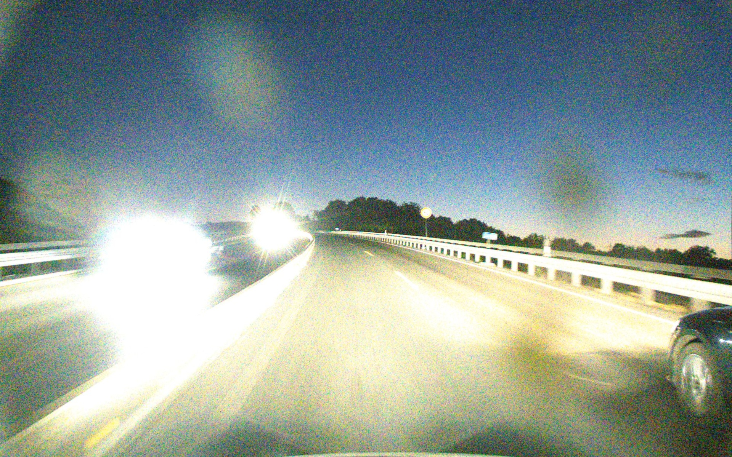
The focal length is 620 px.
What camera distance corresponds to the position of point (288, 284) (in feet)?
50.8

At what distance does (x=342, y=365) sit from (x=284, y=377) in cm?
73

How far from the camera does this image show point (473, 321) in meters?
10.1

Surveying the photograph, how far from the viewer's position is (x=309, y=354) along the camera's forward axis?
7.44 metres

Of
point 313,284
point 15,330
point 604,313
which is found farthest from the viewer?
point 313,284

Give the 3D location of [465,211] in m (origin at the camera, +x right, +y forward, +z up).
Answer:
(6.80, 44.91, 0.88)

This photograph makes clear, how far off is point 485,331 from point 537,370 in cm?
243

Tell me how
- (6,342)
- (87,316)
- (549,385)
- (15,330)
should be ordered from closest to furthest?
(549,385) < (6,342) < (15,330) < (87,316)

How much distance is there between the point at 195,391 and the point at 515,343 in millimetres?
4338

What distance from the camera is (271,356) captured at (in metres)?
7.28

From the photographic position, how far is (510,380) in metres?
6.24

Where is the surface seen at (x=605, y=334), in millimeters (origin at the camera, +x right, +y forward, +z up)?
(3447, 9099, -1541)

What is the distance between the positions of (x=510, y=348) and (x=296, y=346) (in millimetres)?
2751

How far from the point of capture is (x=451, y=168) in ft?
148

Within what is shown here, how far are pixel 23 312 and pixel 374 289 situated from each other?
7557 millimetres

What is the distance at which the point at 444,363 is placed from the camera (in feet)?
22.6

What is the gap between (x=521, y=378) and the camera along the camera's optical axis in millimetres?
6330

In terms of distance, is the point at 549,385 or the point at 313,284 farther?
the point at 313,284

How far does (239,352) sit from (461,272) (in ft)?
46.2

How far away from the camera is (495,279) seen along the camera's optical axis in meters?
18.2

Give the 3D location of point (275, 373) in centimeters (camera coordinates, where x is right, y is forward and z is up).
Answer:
(-100, 636, -146)

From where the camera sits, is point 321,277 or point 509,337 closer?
point 509,337

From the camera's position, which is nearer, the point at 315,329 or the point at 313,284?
the point at 315,329
